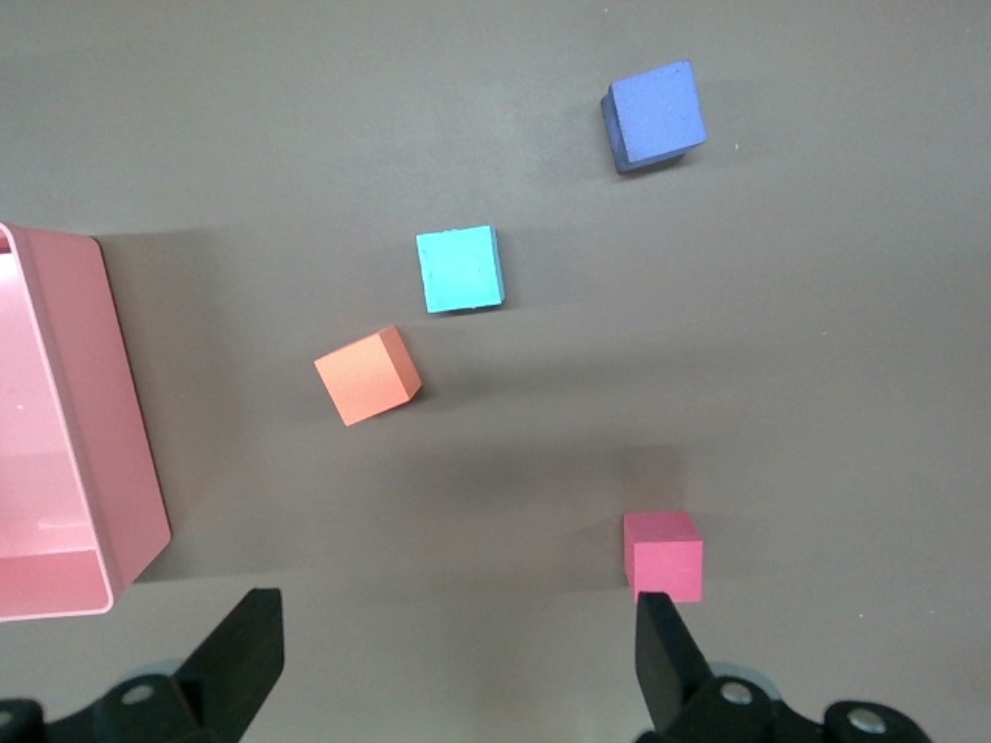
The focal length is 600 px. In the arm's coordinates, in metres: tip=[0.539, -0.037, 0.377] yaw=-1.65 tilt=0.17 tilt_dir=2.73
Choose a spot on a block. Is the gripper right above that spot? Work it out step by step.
Block: pixel (369, 375)
Going straight down, the gripper lands at: (511, 343)
Gap right in the image ~ -0.111 m
Gap up in the image ~ -0.013 m
Image right, in the arm's axes = (cos(yaw), sin(yaw)) = (cos(-1.65), sin(-1.65)) = (-0.079, -0.997)
Image up, in the arm's axes = (-sin(yaw), cos(yaw)) = (0.997, -0.079)
Move = gap right * image right + gap up * image up = -0.111 * (-0.079, -0.997) + (-0.013) * (0.997, -0.079) = (-0.004, 0.112) m
Goal = tip + move = (0.539, -0.037) + (-0.004, 0.112) = (0.535, 0.075) m
Length of the move = sqrt((-0.004)**2 + 0.112**2) = 0.112 m
Lined up (within 0.02 m)? 0.112 >= 0.02, so no
